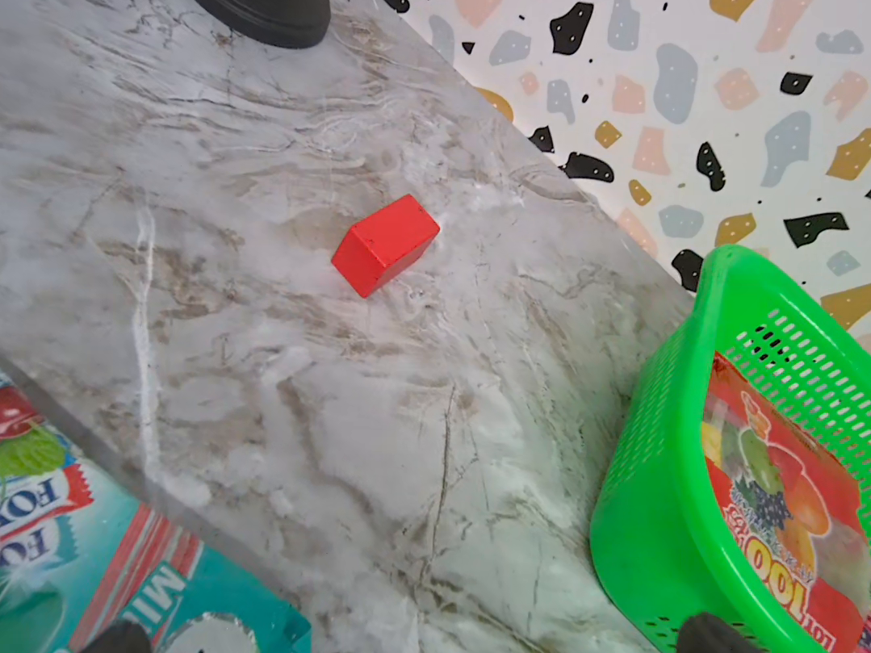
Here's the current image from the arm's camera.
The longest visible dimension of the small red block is two inches.
